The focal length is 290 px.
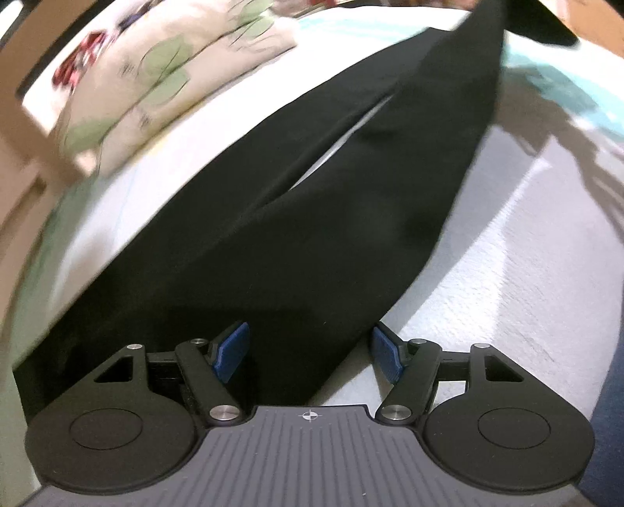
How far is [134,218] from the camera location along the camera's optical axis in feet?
1.312

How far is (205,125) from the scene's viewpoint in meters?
0.486

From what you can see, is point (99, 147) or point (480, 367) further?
point (99, 147)

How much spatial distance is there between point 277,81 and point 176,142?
0.783ft

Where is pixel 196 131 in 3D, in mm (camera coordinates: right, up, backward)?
(-217, 248, -491)

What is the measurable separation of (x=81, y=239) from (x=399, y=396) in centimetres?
74.0

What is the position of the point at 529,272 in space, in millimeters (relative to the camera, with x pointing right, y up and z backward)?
(117, -7, -120)

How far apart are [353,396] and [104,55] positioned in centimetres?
86.1

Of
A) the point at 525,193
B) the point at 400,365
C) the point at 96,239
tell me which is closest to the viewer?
the point at 400,365

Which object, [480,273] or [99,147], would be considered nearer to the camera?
[480,273]

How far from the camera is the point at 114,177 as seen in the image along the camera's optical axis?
0.619 meters

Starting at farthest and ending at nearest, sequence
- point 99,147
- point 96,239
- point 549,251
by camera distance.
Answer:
point 99,147 → point 96,239 → point 549,251

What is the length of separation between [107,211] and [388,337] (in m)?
0.633

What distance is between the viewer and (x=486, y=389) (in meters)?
0.062

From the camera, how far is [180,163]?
42.9cm

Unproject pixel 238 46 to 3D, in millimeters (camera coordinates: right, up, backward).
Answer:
(-161, 487, -515)

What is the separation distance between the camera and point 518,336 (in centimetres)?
10.7

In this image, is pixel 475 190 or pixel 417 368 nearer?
pixel 417 368

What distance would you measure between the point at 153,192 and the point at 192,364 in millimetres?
429

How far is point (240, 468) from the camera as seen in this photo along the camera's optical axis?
1.71 inches

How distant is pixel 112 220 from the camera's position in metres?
0.462

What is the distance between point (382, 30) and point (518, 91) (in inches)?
15.91

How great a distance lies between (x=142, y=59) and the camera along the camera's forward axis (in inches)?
17.58
